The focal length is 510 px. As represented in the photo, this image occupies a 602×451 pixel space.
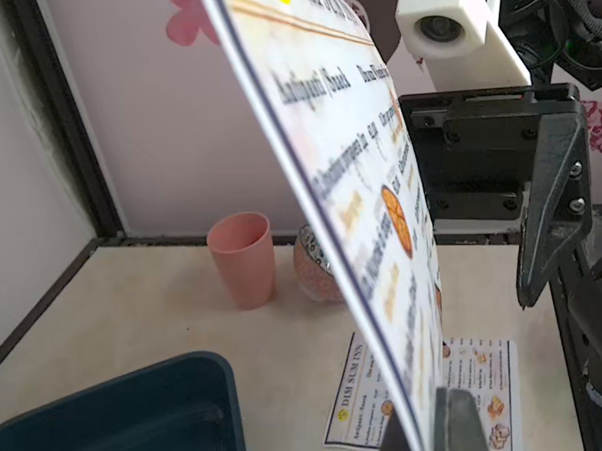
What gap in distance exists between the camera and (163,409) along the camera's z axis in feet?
2.169

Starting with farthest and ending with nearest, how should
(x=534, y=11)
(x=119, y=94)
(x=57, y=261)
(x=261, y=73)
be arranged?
(x=57, y=261) > (x=119, y=94) > (x=534, y=11) > (x=261, y=73)

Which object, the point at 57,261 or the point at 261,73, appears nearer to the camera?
the point at 261,73

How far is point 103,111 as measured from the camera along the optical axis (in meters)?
0.895

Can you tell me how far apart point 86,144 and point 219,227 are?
1.026 ft

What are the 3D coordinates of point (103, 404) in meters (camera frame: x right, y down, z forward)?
(-0.193, 0.169, 0.641)

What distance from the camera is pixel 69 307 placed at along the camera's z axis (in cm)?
86.5

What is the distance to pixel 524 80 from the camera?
0.816 ft

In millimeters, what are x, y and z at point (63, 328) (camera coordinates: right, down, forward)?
(-307, 122, 834)

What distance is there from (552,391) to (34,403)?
2.006ft

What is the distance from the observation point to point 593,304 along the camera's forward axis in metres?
0.483

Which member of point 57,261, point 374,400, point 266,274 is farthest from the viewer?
point 57,261

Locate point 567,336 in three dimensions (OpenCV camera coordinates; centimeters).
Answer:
(33.9, 13.4, 62.1)

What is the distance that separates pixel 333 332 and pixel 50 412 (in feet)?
1.004

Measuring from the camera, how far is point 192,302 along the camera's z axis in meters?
0.820

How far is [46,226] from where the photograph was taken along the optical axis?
93.0 centimetres

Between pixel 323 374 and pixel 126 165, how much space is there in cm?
49.3

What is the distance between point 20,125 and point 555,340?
81.5cm

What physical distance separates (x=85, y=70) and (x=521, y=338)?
0.734 m

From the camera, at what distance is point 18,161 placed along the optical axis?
0.873m

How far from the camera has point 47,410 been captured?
0.626 m

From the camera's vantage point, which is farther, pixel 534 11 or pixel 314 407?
pixel 314 407
